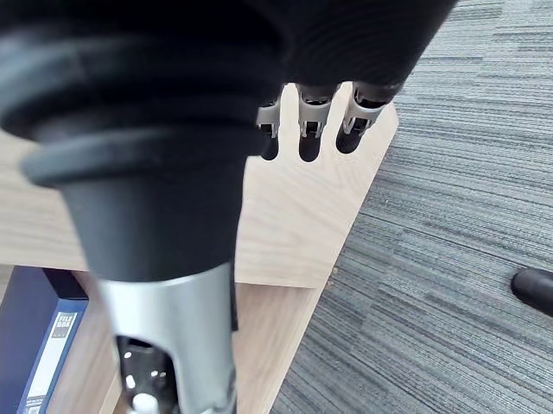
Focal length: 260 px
The camera sees the point at [398, 301] at a depth of 554 mm.
Relative to the camera, the point at [510, 50] sits at a depth of 534 mm.
The distance from the camera to the point at [371, 210] comes out to 633 mm.
